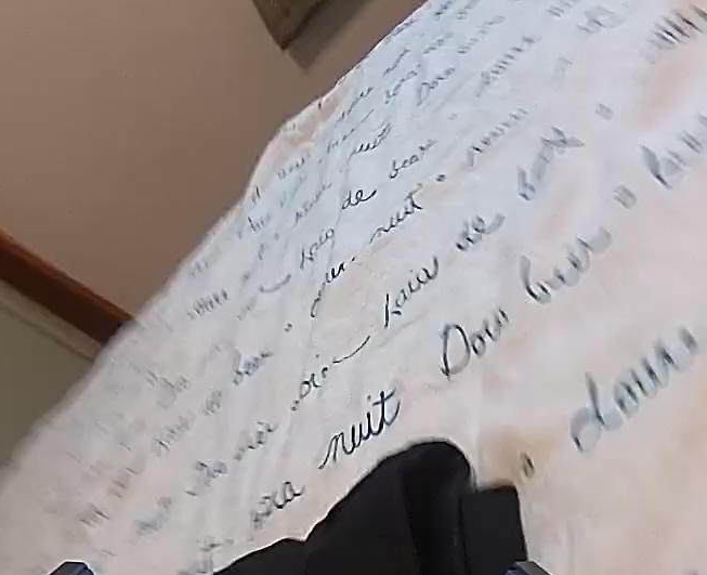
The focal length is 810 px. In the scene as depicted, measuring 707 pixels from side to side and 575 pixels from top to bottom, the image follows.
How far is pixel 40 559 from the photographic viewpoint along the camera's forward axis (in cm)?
57.9

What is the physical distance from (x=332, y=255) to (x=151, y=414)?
19.7 centimetres

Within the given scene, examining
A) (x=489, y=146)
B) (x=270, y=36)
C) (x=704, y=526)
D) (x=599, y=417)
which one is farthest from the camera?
(x=270, y=36)

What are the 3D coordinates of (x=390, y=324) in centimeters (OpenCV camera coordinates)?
(1.6, 1.6, 34.5)

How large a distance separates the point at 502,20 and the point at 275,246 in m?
0.210

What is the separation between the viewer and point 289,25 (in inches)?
55.56

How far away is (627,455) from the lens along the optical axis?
197mm

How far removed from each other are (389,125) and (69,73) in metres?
1.152

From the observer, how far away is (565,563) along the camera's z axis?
0.194 meters

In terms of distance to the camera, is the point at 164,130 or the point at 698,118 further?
the point at 164,130

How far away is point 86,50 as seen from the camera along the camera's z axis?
1442mm

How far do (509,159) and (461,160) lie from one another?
0.044m

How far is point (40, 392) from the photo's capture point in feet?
5.047

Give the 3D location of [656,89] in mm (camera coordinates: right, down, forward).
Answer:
(113, -76, 281)

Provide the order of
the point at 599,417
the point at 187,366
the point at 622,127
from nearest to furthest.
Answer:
the point at 599,417 < the point at 622,127 < the point at 187,366

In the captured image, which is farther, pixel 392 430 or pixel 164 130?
pixel 164 130

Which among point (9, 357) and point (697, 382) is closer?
point (697, 382)

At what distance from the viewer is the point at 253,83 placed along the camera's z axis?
1.486 meters

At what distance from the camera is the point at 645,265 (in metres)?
0.231

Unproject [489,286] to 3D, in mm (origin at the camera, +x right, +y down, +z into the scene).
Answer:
(51, -1, 297)

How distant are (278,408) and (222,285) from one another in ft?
0.728

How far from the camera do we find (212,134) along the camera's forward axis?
5.034ft

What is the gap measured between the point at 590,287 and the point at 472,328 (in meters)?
0.054
